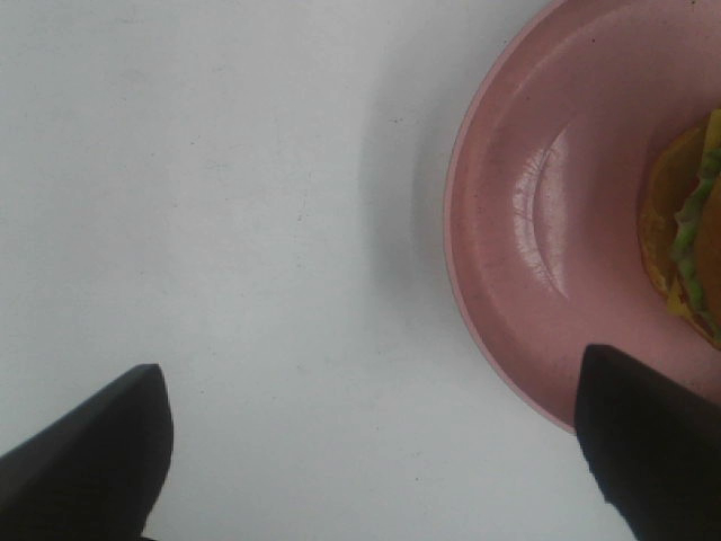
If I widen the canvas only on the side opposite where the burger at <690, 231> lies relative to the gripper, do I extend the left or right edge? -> Left
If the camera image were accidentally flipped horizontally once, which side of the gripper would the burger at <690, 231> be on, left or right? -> Left
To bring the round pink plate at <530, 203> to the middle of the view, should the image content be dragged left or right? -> Left
